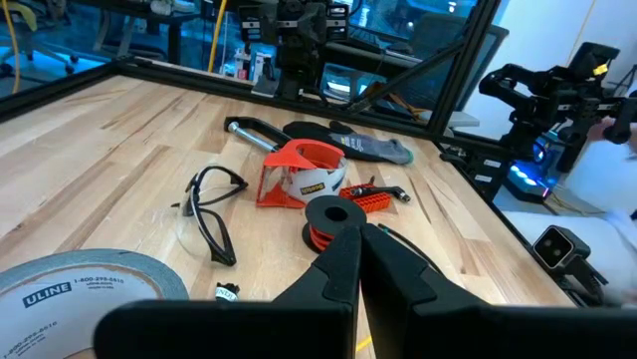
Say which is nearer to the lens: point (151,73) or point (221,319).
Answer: point (221,319)
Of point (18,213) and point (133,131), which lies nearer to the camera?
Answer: point (18,213)
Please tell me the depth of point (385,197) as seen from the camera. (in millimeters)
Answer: 455
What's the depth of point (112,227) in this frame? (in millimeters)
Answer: 307
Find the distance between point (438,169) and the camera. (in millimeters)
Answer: 635
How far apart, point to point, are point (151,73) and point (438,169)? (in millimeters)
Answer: 635
